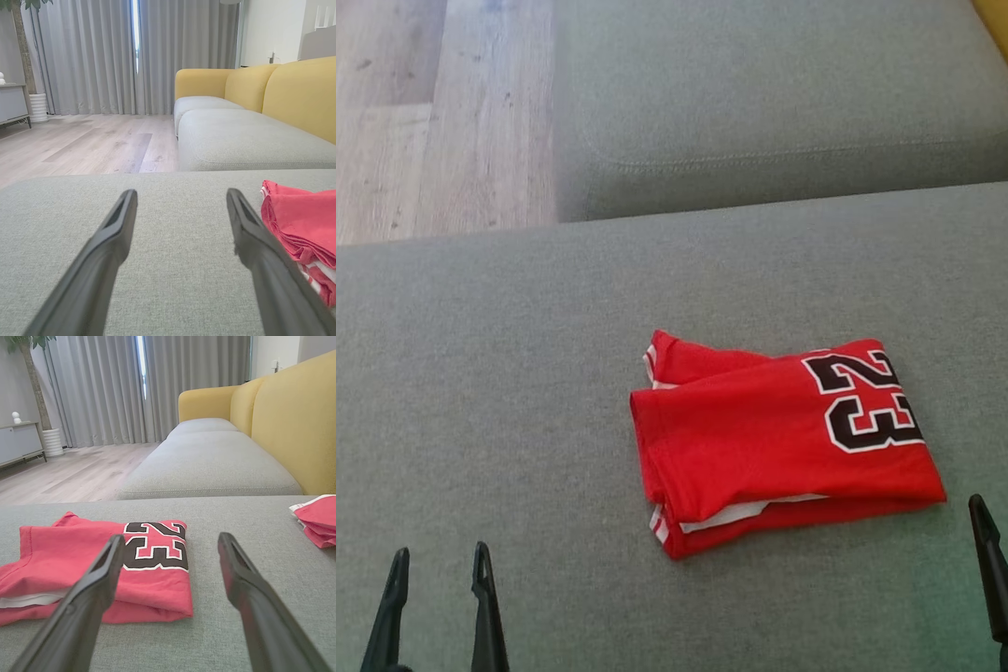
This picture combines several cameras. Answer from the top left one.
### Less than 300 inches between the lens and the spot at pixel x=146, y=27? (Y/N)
Y

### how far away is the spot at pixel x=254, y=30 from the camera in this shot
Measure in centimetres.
Around 264.8 centimetres

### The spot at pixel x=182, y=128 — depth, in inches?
Around 50.6 inches

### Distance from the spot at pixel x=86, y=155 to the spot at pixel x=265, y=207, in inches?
Around 66.4 inches

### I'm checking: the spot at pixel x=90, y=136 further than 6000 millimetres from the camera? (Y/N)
N

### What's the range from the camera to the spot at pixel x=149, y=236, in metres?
Around 0.276 metres

